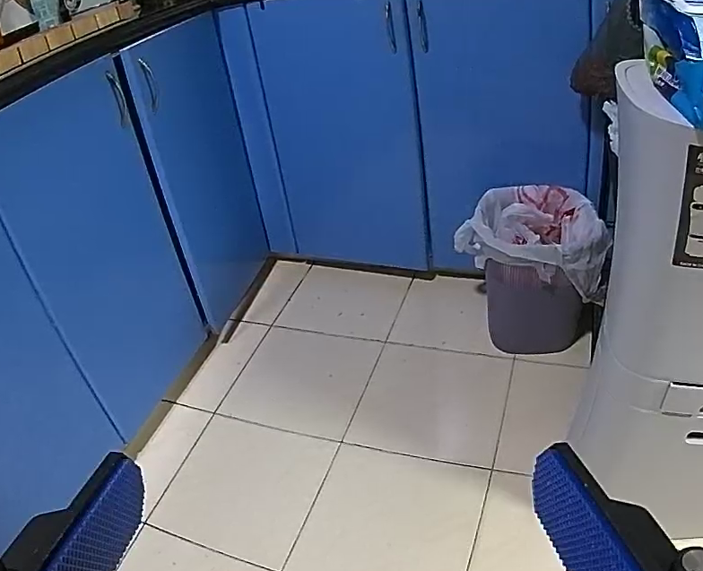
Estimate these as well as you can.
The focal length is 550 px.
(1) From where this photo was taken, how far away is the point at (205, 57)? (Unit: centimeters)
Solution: Maybe 113.5 centimeters.
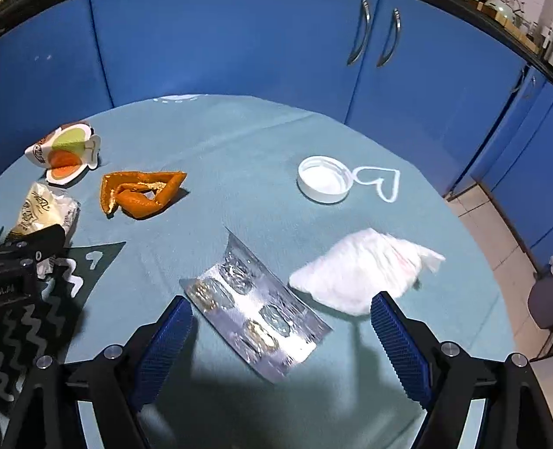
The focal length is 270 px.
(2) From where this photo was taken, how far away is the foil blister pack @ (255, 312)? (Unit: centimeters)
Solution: Maybe 13.6 centimeters.
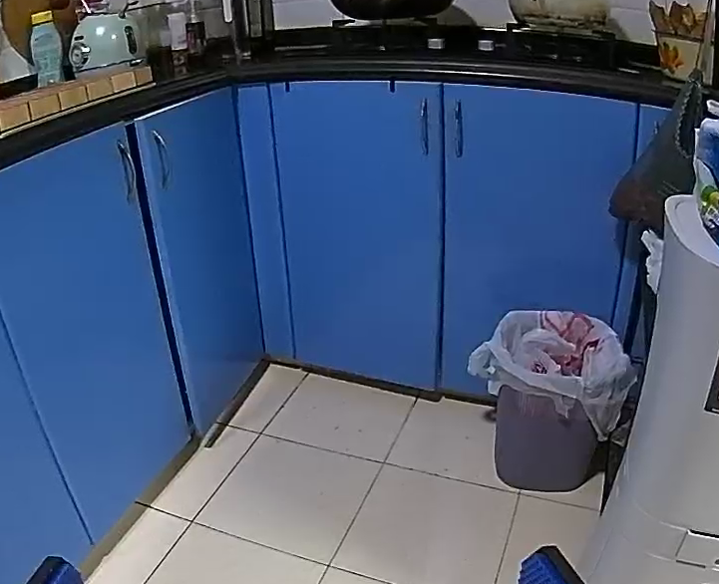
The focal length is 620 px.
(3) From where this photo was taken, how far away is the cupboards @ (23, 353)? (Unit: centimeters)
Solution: Maybe 80.8 centimeters.
